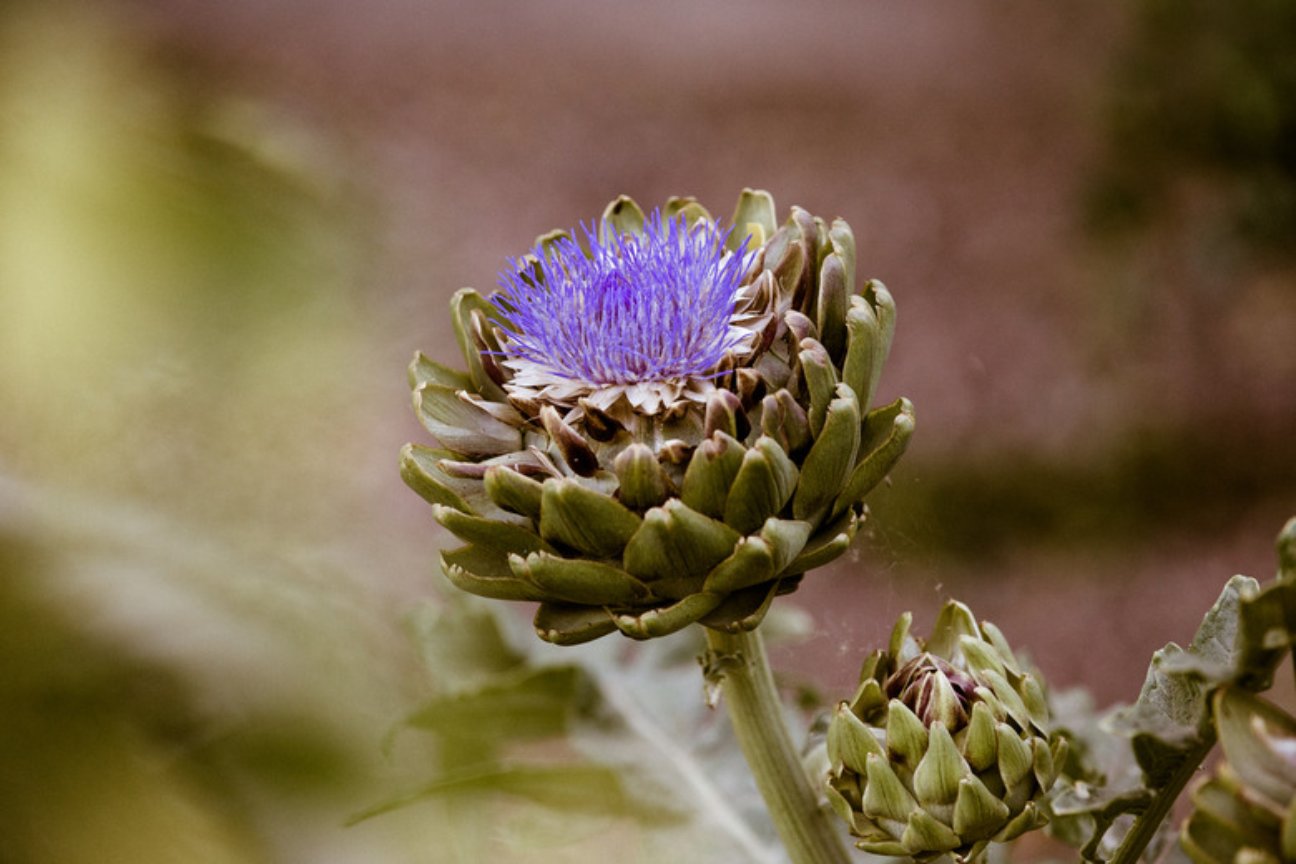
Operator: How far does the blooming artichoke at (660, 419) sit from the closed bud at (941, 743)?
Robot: 10.6 cm
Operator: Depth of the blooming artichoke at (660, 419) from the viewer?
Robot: 46.8 cm
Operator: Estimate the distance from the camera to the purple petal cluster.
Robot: 48.3 cm
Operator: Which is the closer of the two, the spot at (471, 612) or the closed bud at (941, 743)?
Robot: the closed bud at (941, 743)
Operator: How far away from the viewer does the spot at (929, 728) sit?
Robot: 44.2 cm
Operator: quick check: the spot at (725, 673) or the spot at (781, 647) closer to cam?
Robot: the spot at (725, 673)
